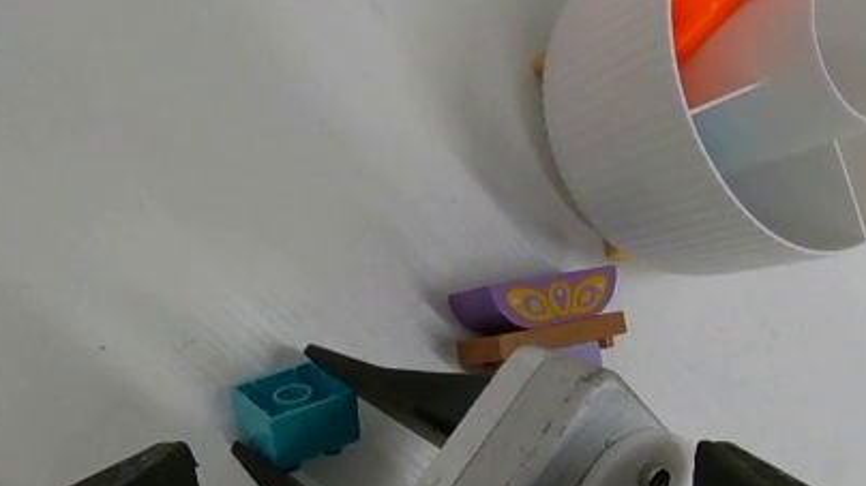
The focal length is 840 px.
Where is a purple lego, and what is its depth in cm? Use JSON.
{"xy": [558, 298], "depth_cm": 33.0}
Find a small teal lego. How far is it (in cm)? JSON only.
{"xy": [296, 412], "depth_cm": 27.2}
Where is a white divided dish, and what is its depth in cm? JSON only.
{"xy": [772, 153], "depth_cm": 32.8}
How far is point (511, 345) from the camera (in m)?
0.318
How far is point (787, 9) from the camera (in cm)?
28.9
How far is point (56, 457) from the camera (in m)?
0.264
